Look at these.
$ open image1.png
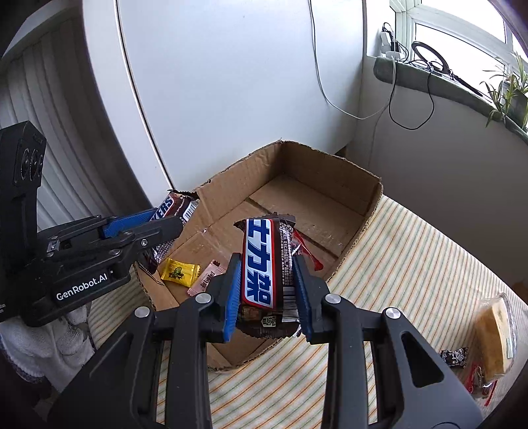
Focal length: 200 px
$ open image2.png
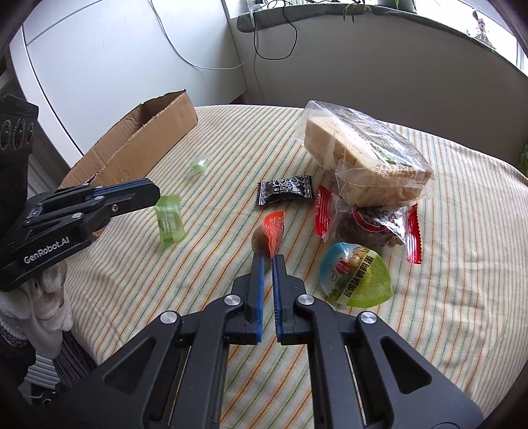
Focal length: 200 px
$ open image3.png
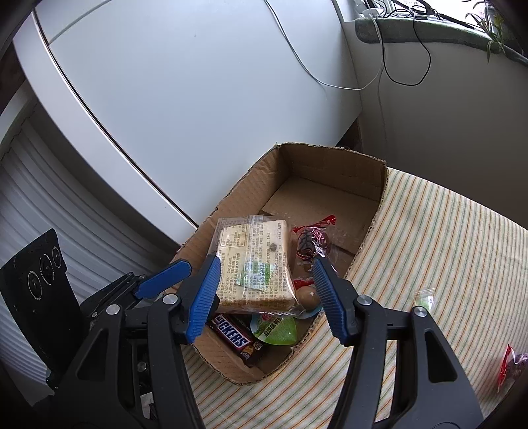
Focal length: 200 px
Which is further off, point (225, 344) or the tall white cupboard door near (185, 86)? the tall white cupboard door near (185, 86)
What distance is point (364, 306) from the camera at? 6.9 cm
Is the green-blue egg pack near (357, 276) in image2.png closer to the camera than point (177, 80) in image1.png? yes
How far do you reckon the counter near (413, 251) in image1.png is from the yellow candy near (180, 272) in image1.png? 28.8 cm
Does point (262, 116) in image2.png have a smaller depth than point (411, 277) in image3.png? no
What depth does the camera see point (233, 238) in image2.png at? 16.7 cm
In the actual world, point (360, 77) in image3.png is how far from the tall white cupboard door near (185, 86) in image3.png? 53.1 cm
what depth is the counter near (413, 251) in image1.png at 20.9 cm
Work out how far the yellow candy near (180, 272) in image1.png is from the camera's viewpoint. 20.6 cm
